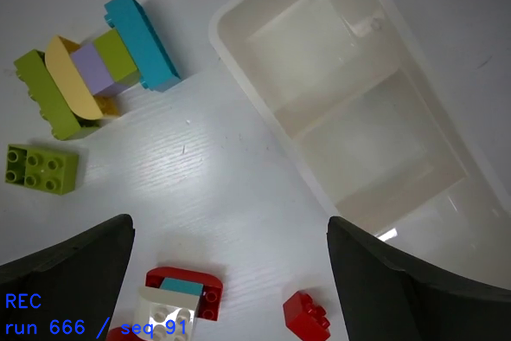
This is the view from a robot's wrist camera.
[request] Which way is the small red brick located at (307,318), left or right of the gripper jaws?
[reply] Relative to my fingers, the small red brick located at (307,318) is on my right.
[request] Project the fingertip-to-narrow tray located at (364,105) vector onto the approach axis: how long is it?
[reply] Ignoring sideways offset, the narrow tray located at (364,105) is ahead of the fingertips along the approach axis by 0.129 m.
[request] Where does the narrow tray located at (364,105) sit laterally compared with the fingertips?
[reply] Seen from the wrist camera, the narrow tray located at (364,105) is offset from the fingertips by 0.098 m to the right.
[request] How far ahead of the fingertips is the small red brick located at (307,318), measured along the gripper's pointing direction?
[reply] Along where the gripper points, the separation between its tips and the small red brick located at (307,318) is 0.006 m.
